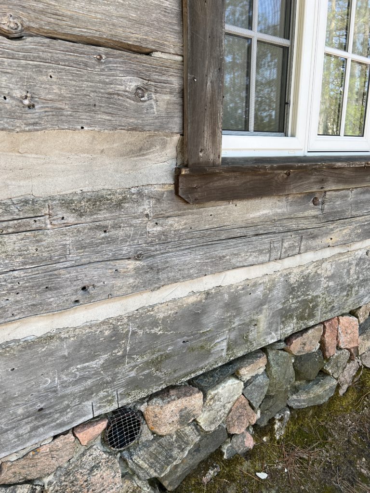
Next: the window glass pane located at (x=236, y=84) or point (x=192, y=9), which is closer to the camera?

point (x=192, y=9)

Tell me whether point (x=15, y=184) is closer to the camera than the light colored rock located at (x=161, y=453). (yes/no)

Yes

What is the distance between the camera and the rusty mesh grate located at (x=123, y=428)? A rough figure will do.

The depth is 129 centimetres.

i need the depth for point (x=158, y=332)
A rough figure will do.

The camera is 127 centimetres from point (x=158, y=332).

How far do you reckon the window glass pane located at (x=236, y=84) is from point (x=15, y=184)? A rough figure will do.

My estimate is 81 centimetres.

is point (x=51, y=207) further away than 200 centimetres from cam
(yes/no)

No

